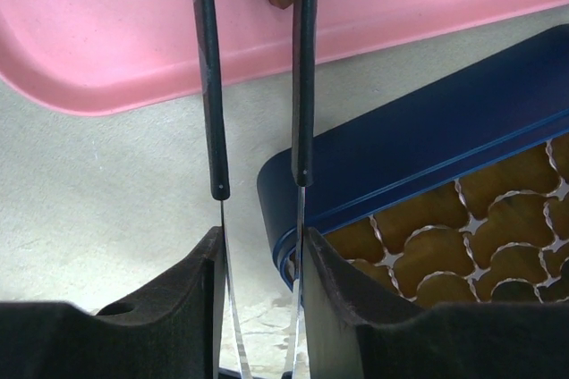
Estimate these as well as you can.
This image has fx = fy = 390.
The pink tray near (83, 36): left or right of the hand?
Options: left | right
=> left
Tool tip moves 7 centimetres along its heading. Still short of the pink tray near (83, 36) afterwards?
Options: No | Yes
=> No
